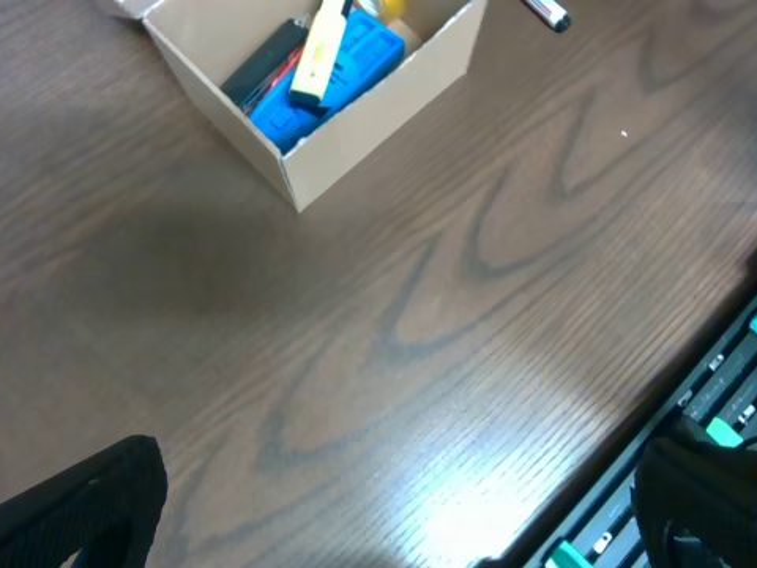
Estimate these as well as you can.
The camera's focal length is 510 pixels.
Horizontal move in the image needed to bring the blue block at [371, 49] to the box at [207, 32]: left.
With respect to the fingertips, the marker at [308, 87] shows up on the left side of the frame.
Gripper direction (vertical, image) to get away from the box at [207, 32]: down.
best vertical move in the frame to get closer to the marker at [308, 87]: up
